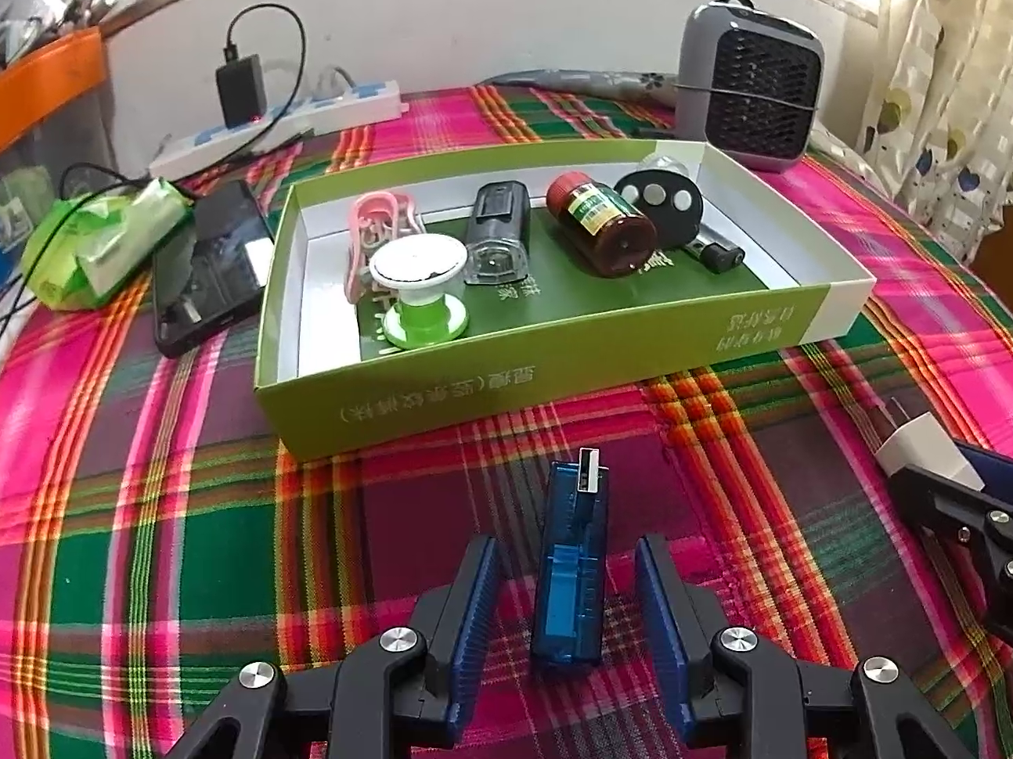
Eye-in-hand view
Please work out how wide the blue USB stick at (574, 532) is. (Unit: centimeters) 1.5 cm
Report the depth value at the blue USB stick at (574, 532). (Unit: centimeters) 11.3 cm
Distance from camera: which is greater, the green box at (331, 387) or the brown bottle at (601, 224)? the brown bottle
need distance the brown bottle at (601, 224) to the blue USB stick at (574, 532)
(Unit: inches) 5.1 in
